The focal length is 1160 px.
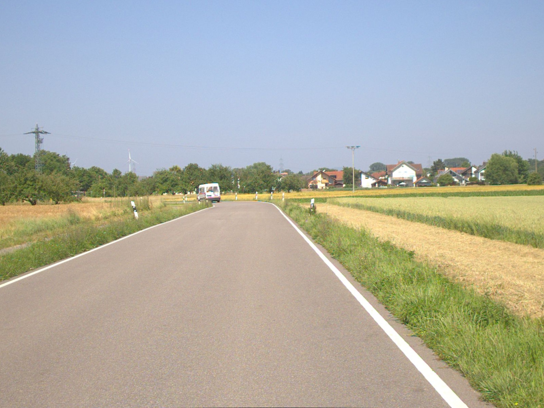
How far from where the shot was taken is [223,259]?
23.0 meters

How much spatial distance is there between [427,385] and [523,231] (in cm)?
2842

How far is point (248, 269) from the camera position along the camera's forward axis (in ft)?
66.2

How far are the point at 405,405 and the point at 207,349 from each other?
3.01 meters

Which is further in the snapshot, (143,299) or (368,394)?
(143,299)

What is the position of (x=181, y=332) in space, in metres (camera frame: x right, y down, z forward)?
(-0.92, 1.30, 11.87)

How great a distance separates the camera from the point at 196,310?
45.4ft

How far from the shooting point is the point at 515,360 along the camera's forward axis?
884 centimetres

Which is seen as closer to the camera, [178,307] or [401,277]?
[178,307]

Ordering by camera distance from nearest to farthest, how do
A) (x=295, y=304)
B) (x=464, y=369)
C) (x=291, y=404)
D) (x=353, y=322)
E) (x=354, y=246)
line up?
(x=291, y=404) < (x=464, y=369) < (x=353, y=322) < (x=295, y=304) < (x=354, y=246)

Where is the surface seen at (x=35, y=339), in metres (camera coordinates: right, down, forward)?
(-2.38, 1.35, 11.72)

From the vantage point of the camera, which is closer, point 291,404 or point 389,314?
point 291,404

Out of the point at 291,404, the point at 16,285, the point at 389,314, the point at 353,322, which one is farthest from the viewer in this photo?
the point at 16,285

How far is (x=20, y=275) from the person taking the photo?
20.8 metres

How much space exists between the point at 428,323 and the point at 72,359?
147 inches

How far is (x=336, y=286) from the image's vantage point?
17421 millimetres

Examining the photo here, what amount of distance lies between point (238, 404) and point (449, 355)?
108 inches

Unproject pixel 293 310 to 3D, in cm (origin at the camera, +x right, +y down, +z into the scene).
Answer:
(26, 127, 1401)

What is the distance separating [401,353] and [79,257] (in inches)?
651

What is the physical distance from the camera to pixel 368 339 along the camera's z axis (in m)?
11.5

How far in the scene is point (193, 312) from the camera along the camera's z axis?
13.8 m

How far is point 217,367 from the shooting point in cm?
968

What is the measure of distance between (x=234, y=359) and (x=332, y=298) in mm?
5538
